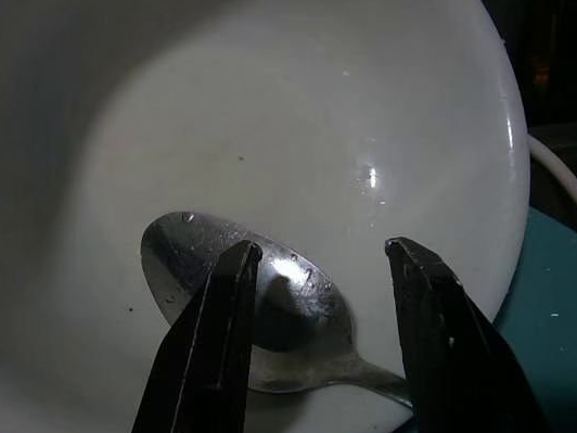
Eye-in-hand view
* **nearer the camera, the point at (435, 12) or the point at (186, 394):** the point at (186, 394)
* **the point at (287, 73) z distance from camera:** 15.4 centimetres
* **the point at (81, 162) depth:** 13.6 centimetres
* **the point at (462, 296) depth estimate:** 8.1 centimetres
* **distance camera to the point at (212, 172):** 14.7 centimetres
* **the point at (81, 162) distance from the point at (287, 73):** 7.4 centimetres
